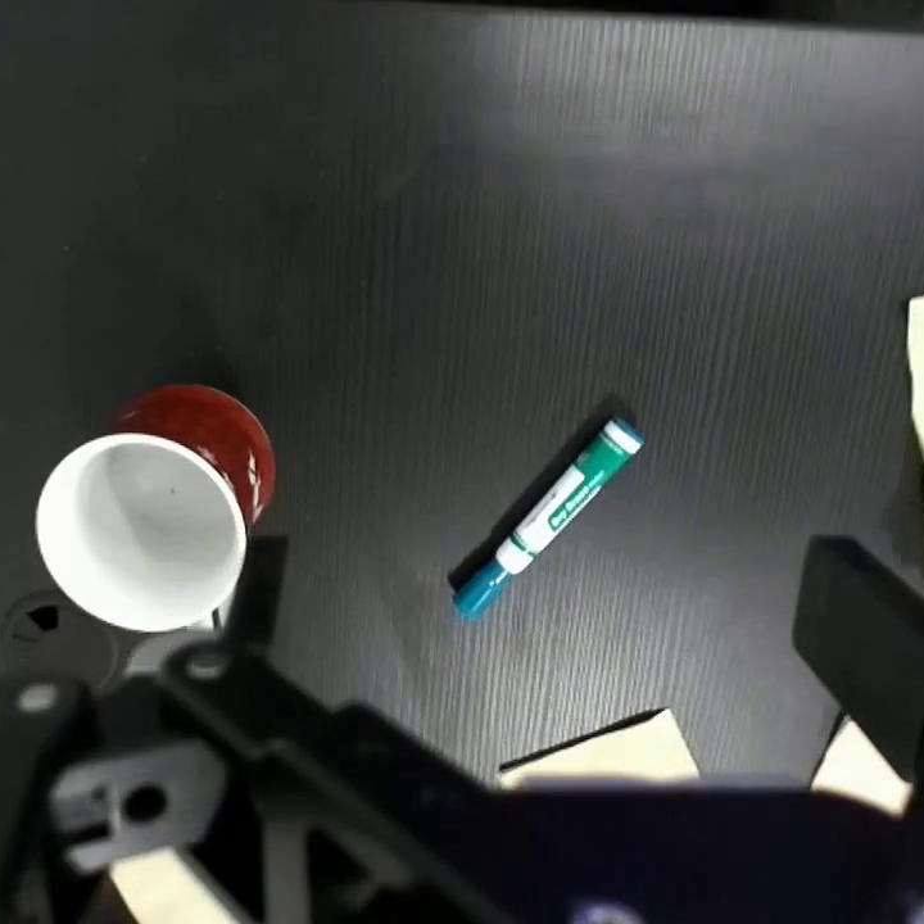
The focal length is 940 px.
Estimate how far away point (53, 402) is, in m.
0.487
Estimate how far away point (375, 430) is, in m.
0.482
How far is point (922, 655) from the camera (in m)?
0.126
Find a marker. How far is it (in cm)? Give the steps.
Position in the image: (617, 440)
Endpoints: (458, 610), (630, 428)
Apparent size = sqrt((630 - 458)^2 + (610 - 428)^2) = 250 px
Physical size ≈ 12.9 cm
Depth = focal length * physical size / apparent size = 940 * 12.9 / 250 = 48.5 cm
